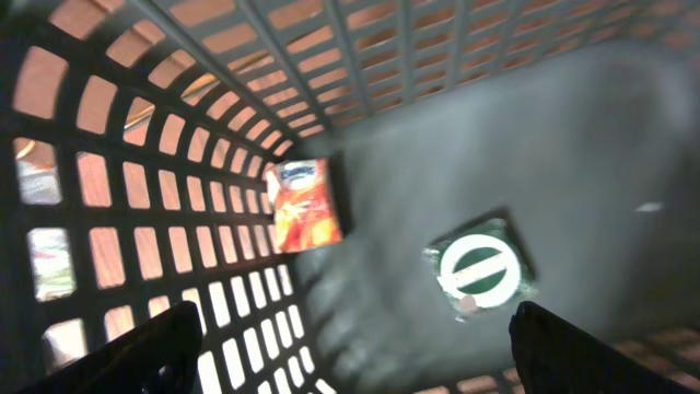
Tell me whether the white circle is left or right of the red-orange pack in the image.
Right.

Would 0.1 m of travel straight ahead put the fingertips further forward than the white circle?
No.

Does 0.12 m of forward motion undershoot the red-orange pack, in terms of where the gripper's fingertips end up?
Yes.

